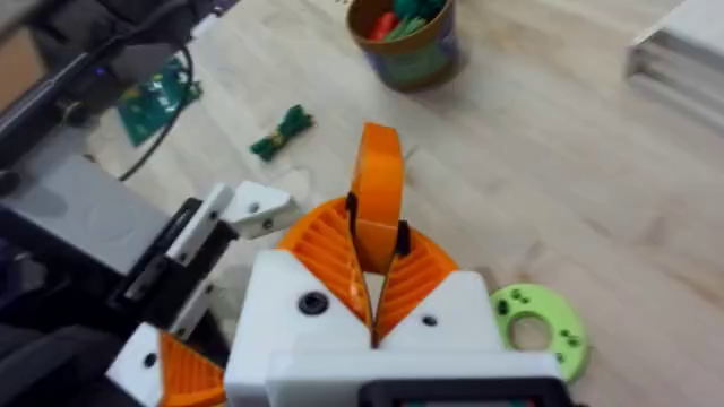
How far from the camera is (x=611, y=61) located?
0.48 metres

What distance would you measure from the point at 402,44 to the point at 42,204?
0.38 m

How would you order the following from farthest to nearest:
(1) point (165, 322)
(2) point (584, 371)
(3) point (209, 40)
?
1. (3) point (209, 40)
2. (2) point (584, 371)
3. (1) point (165, 322)

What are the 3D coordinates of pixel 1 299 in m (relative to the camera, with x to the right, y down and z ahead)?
(-0.302, 0.084, 0.342)

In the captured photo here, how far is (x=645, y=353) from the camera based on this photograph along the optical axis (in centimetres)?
33.6

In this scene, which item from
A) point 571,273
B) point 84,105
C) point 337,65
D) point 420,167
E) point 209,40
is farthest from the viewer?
point 209,40

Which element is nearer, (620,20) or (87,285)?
(87,285)

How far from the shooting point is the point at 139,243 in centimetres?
31.1

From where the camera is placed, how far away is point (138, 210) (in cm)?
31.3

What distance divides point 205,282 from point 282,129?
312 millimetres

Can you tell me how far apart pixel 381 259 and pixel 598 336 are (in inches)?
10.93

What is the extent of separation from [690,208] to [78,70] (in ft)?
1.66

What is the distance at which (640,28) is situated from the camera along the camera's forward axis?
19.35 inches

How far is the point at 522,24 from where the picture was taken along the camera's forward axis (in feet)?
1.84

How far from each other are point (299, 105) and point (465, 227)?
0.992ft

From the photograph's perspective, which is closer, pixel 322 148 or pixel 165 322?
pixel 165 322

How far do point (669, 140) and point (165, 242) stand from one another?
0.48 m

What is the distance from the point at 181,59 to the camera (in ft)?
2.68

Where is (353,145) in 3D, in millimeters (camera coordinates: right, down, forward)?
(-18, -70, 560)

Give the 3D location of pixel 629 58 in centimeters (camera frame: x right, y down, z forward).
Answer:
(27.8, -14.8, 43.8)

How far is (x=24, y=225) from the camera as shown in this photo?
284 mm

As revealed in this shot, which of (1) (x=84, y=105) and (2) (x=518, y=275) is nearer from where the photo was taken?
(1) (x=84, y=105)

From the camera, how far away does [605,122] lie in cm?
44.8
